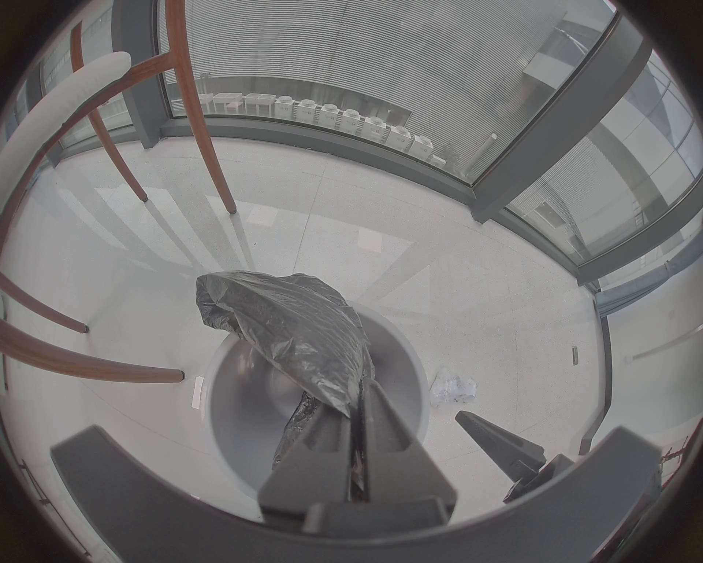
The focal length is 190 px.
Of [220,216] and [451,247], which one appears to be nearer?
[220,216]

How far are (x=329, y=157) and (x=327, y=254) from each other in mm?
416

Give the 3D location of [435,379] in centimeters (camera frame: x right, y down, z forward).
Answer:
(21.4, 24.9, 43.4)

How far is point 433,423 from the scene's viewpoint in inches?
15.07

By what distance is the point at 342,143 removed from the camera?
1.976ft

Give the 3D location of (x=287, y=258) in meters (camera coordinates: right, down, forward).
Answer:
(-0.157, -0.059, 0.448)

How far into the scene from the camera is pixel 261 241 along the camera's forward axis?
0.443 m

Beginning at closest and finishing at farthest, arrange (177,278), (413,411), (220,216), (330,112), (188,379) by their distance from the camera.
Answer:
1. (413,411)
2. (188,379)
3. (177,278)
4. (220,216)
5. (330,112)

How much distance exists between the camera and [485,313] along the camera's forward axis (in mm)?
556

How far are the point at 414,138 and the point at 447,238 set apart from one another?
41.2 centimetres

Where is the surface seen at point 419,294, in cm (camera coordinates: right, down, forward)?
(18.8, 3.3, 50.9)

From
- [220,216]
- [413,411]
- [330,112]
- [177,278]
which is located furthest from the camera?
[330,112]

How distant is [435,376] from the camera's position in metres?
0.437

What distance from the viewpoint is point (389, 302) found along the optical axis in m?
0.477

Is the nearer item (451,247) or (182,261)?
(182,261)

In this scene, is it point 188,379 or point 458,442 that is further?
point 458,442

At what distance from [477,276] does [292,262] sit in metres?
0.610

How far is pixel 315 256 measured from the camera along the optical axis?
1.535 ft

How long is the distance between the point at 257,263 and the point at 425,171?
698 mm

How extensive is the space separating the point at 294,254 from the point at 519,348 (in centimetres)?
83.8

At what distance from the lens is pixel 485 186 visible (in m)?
0.658

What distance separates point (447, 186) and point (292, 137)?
2.098 ft

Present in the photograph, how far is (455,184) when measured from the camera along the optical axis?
70.3cm
